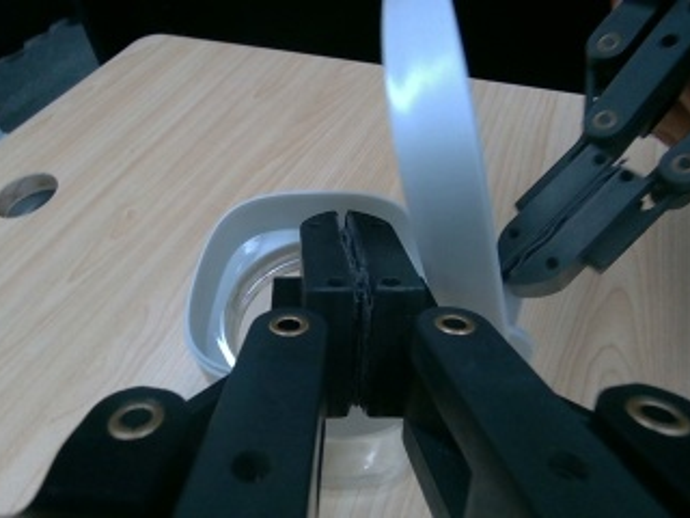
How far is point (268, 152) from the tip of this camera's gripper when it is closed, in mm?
262

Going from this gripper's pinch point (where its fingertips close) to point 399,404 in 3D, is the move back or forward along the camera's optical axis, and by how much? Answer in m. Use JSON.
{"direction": "back", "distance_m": 0.024}

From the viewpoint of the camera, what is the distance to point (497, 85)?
391 millimetres

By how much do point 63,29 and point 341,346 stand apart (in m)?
2.427

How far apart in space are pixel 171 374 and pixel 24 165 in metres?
0.252

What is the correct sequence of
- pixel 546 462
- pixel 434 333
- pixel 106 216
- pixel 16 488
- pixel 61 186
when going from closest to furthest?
pixel 546 462
pixel 434 333
pixel 16 488
pixel 106 216
pixel 61 186

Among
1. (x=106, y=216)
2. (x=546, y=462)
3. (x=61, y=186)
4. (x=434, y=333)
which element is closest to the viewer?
(x=546, y=462)

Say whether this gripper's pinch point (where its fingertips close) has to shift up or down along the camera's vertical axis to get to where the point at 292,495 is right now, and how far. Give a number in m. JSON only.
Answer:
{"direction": "down", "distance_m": 0.017}

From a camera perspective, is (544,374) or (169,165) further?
(169,165)

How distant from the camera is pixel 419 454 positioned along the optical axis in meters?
0.082

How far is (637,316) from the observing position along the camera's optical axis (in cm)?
25.0

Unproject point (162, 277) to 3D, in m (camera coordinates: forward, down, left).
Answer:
(0.282, 0.011, 0.113)

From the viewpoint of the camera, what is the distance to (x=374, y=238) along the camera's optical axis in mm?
107

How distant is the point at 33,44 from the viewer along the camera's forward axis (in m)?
1.785

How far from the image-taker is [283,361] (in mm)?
68

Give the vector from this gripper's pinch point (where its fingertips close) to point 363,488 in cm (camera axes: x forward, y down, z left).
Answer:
(8.9, 9.2, -0.7)

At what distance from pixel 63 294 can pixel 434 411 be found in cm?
27.5

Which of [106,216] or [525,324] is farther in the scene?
[106,216]

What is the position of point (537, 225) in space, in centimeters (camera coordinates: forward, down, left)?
(13.3, -0.9, -5.3)

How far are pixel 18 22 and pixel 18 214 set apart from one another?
74.99 inches

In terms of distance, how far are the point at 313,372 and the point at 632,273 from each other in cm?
25.6

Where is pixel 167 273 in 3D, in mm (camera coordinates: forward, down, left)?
(284, 9, 111)

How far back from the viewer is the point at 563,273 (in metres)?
0.129

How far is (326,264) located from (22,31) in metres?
2.235

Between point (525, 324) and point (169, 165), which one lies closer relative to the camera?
point (525, 324)

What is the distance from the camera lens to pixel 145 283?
0.918 ft

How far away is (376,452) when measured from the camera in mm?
210
